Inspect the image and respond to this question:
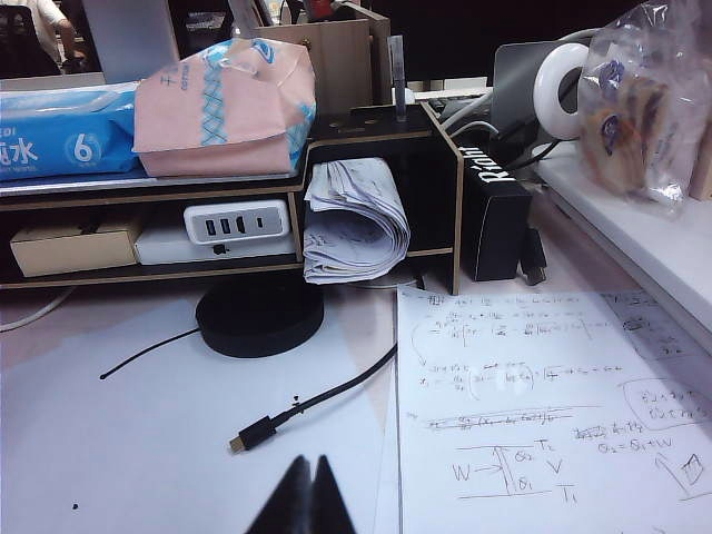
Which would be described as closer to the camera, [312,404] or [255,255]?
[312,404]

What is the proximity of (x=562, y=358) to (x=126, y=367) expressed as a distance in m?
0.310

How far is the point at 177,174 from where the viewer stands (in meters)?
0.362

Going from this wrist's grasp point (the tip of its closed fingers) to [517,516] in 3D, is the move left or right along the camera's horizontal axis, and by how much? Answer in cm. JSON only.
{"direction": "right", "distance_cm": 8.5}

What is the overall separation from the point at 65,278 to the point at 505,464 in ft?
1.160

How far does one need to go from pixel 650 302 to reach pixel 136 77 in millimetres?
498

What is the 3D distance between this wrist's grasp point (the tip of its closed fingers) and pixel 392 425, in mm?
220

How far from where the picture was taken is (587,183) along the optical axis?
0.482 meters

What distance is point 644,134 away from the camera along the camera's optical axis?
1.321 feet

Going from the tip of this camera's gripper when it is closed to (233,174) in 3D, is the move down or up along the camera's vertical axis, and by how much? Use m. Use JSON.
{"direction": "up", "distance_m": 0.103}

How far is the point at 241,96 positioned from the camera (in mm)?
359

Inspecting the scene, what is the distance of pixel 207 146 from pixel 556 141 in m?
0.376

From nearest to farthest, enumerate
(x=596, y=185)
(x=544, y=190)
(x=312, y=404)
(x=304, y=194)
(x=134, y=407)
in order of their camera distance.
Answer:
(x=312, y=404), (x=134, y=407), (x=304, y=194), (x=596, y=185), (x=544, y=190)

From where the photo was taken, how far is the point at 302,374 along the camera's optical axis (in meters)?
0.352

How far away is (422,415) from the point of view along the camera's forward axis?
0.311 metres

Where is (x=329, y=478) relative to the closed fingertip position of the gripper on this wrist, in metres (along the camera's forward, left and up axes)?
(0.178, 0.009, -0.078)

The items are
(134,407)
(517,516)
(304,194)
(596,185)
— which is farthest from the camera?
(596,185)

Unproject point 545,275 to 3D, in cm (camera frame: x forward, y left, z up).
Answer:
(44.1, -16.0, -0.9)

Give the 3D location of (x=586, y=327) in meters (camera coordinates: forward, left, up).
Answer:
(0.381, -0.168, -0.047)

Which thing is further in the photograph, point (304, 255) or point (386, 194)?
point (304, 255)

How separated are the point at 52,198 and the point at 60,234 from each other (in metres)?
0.036

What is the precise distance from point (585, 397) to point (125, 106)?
1.242ft

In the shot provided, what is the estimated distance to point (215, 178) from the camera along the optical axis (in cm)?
36.7

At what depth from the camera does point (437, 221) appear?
0.453 metres

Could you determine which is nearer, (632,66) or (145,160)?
(145,160)

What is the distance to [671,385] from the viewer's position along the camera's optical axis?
0.325m

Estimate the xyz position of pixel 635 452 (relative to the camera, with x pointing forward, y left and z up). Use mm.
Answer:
(280, -151, -103)
